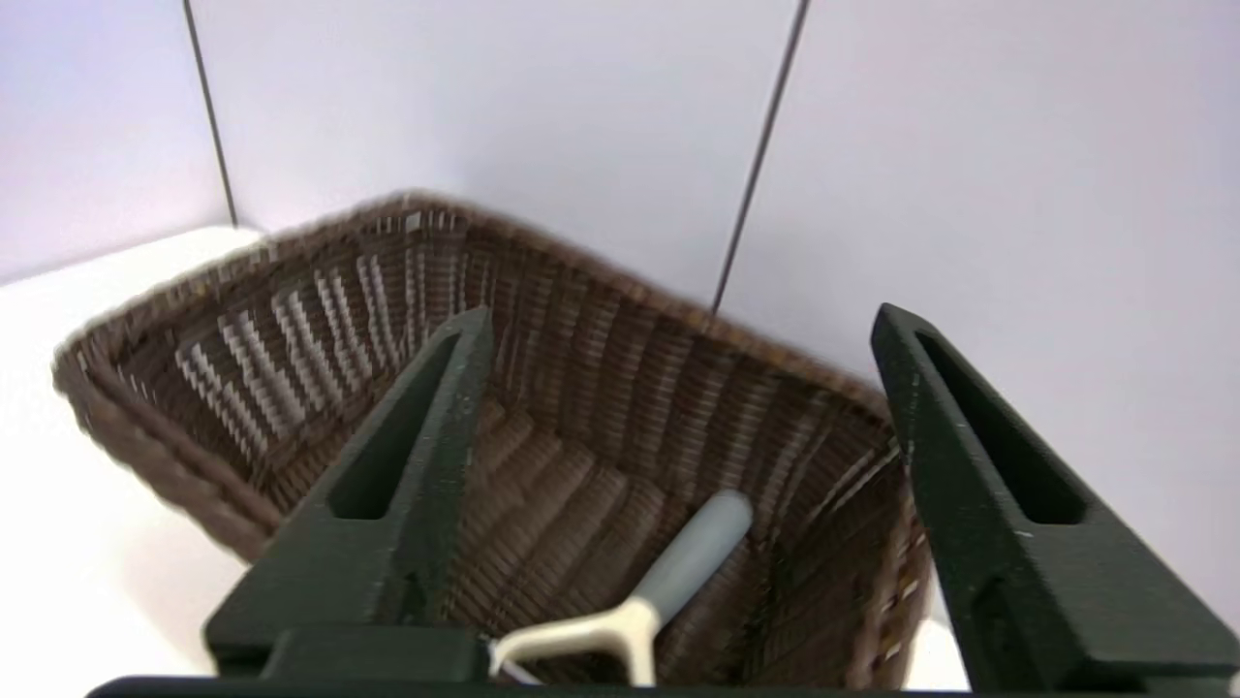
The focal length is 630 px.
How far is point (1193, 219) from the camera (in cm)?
19.7
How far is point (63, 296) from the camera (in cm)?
40.4
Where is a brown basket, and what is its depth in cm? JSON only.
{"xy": [652, 410], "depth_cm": 34.2}
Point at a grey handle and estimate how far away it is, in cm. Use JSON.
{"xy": [717, 526], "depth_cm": 32.4}
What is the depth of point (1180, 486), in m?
0.23
